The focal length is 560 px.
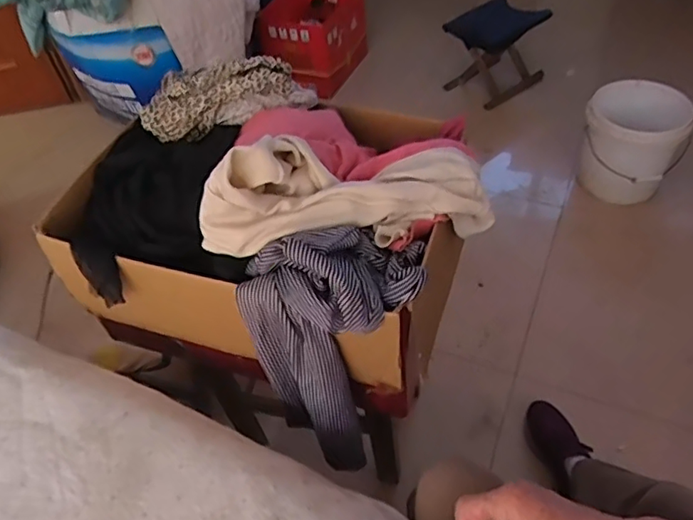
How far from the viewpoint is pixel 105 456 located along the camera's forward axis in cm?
57.3

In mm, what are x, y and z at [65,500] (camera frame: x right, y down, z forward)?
(-271, 232, 545)

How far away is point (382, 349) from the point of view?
638mm

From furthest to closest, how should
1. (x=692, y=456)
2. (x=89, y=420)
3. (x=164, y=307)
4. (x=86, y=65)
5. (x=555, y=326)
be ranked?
(x=86, y=65), (x=555, y=326), (x=692, y=456), (x=164, y=307), (x=89, y=420)

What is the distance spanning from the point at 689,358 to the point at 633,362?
0.430 feet

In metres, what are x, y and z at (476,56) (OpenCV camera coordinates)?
(0.419, -0.658, 1.827)

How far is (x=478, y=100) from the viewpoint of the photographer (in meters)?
1.96

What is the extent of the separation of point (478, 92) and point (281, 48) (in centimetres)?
69.3

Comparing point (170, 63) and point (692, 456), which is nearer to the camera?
point (692, 456)

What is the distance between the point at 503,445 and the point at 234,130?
2.848 ft

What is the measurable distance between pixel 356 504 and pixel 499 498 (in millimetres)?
205

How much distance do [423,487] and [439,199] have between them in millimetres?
300

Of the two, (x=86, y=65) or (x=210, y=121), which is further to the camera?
(x=86, y=65)

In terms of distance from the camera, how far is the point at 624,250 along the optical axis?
4.877ft

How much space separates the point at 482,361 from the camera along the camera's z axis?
50.54 inches

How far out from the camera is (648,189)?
4.933 ft

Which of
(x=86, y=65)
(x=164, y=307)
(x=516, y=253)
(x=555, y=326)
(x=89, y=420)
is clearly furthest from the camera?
(x=86, y=65)

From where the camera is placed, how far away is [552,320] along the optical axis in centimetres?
133.7

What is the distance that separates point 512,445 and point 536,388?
13.2 cm

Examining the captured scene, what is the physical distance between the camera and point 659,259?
1479mm

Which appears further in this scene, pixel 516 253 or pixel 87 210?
pixel 516 253

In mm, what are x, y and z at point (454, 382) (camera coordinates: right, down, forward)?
(240, 273, 1254)

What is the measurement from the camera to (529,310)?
1.37 m
